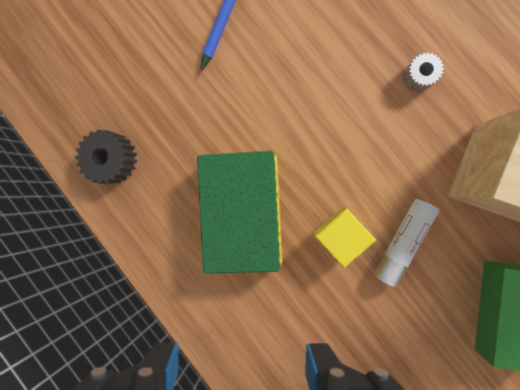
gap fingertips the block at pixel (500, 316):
19.7 cm
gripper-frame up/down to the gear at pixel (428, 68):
14.0 cm up
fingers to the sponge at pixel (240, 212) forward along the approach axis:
12.2 cm
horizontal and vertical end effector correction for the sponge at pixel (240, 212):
0.3 cm left, 3.7 cm up
